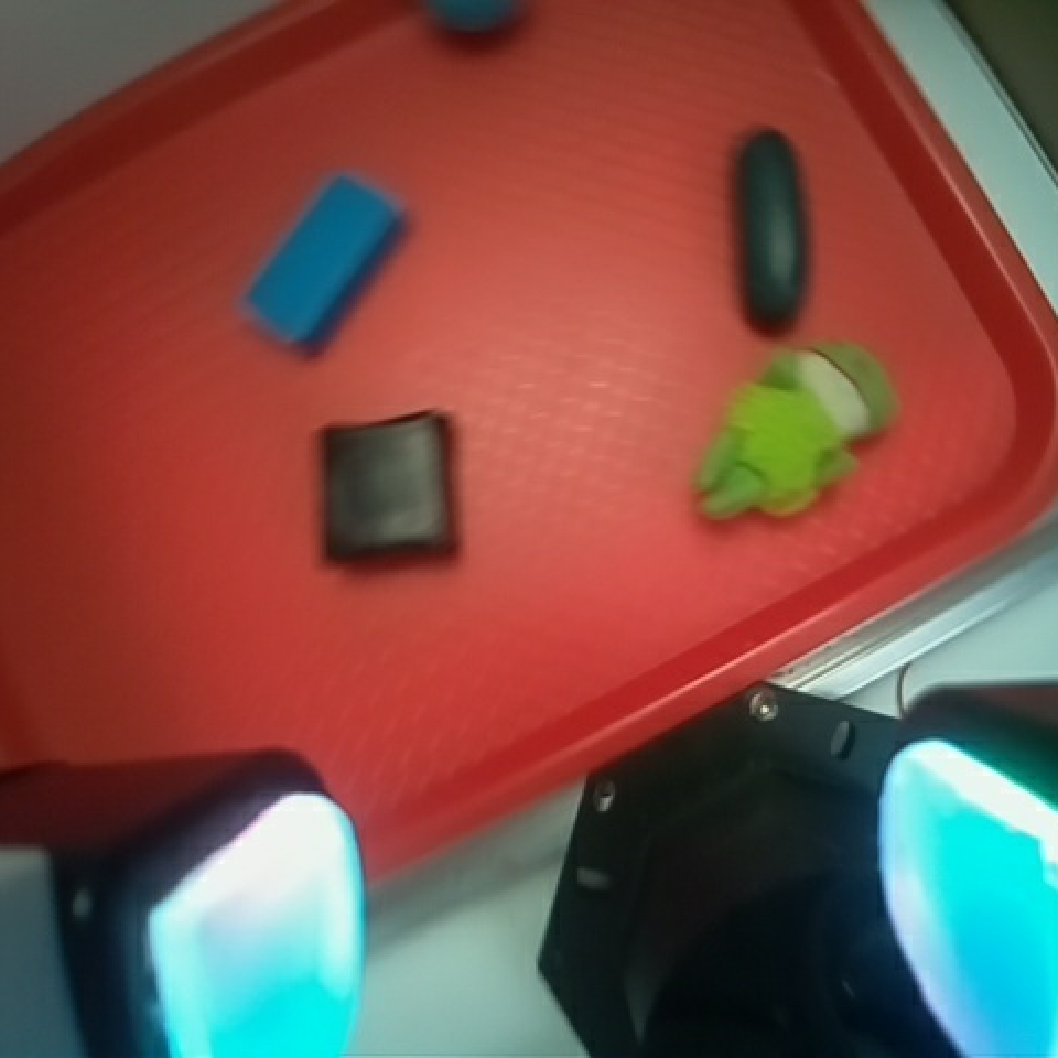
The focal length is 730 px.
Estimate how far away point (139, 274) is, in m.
0.261
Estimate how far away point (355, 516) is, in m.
0.236
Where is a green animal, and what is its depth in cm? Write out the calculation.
Location: (821, 397)
Edges: (709, 516), (871, 354)
Size in pixels = sqrt((871 - 709)^2 + (516 - 354)^2) = 229 px
Actual size: about 7.4 cm
Distance = focal length * actual size / size in pixels = 730 * 7.4 / 229 = 23.6 cm
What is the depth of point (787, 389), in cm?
23.2
